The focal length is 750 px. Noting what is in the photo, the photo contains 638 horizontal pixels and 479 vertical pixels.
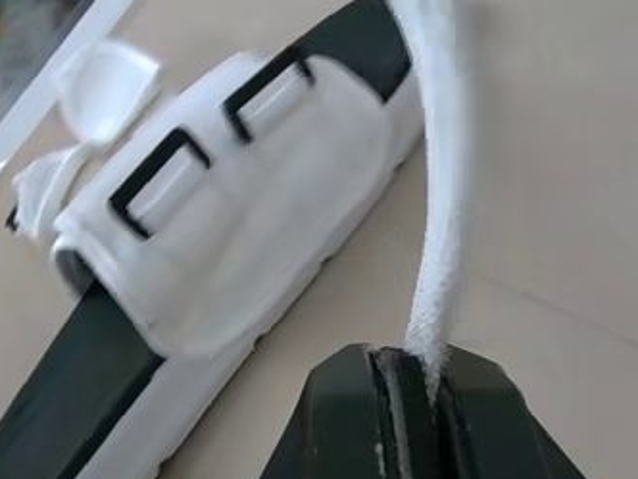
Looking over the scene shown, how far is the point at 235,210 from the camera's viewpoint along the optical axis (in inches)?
9.15

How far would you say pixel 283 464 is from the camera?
6.9 centimetres

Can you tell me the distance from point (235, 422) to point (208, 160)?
8.2cm

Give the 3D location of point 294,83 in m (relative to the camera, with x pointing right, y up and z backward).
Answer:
(-0.007, 0.047, -0.234)

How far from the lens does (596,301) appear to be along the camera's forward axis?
0.585ft

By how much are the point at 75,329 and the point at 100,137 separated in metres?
0.09

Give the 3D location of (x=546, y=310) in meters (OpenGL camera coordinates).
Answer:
(0.057, -0.018, -0.186)

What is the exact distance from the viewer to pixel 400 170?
0.26 meters

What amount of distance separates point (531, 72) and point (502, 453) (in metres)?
0.20

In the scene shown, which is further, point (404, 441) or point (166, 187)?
point (166, 187)

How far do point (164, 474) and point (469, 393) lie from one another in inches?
7.59

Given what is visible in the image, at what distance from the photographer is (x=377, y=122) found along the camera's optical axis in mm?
249

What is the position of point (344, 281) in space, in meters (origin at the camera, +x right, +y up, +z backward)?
(0.008, -0.014, -0.244)

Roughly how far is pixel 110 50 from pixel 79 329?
147 millimetres

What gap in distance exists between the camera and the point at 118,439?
23.3cm

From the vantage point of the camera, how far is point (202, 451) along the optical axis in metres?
0.24

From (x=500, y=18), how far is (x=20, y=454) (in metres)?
0.23

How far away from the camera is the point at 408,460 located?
6.7cm

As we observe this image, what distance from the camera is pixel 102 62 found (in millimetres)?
364
